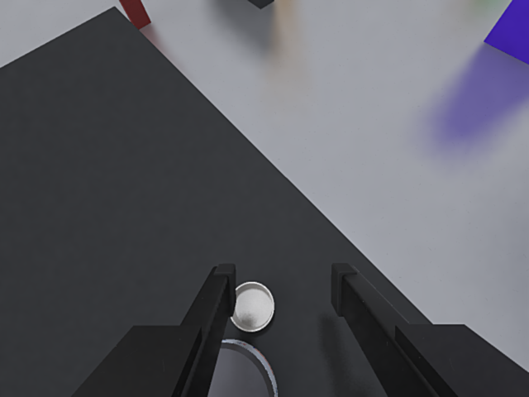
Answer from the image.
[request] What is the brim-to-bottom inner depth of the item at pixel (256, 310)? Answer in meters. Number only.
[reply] 0.017
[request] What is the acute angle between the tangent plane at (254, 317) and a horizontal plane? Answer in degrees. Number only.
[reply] 0
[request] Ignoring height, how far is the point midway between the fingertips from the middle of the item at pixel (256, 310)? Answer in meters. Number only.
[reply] 0.033
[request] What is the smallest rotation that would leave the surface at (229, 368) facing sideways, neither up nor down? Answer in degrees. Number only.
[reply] 90
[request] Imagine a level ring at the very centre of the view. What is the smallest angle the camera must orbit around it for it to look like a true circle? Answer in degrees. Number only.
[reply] 24
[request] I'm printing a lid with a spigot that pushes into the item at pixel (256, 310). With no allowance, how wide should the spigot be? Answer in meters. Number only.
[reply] 0.039
